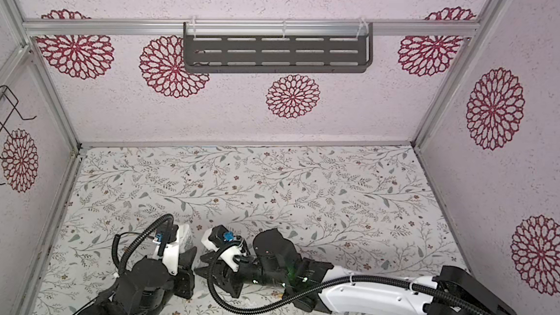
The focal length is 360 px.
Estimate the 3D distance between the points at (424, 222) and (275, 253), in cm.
64.2
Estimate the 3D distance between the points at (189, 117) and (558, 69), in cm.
92.8
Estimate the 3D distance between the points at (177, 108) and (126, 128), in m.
0.198
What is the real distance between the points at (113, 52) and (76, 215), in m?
0.479
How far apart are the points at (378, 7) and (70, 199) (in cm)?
102.0
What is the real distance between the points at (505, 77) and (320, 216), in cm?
57.4
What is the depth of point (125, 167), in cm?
117.5
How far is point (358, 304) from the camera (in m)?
0.558
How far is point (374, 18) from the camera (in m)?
0.948
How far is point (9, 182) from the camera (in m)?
0.922
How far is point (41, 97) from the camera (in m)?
1.085
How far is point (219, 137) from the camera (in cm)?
126.3
